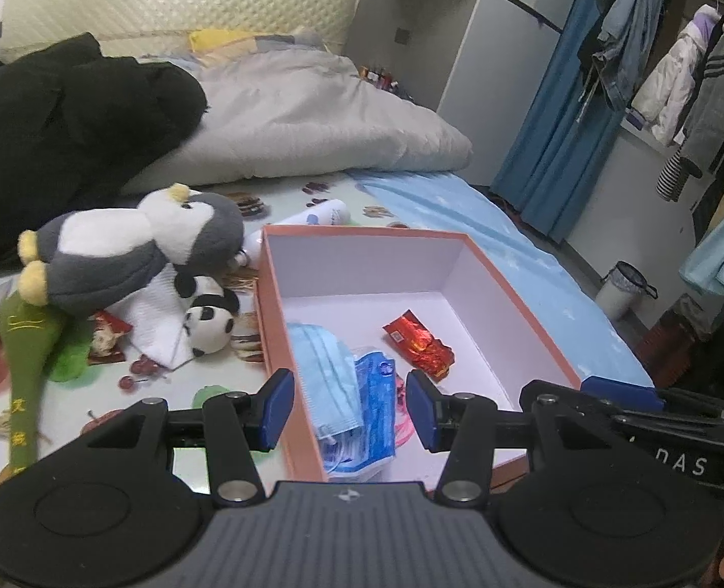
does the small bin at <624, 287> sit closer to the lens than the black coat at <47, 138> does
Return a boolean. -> false
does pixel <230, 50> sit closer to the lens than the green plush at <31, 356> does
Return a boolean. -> false
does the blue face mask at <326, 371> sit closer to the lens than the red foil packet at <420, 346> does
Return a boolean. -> true
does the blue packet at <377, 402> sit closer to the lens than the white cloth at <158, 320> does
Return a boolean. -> true
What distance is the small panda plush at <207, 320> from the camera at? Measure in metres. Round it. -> 0.40 metres
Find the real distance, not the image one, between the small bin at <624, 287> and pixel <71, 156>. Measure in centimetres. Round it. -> 225 centimetres
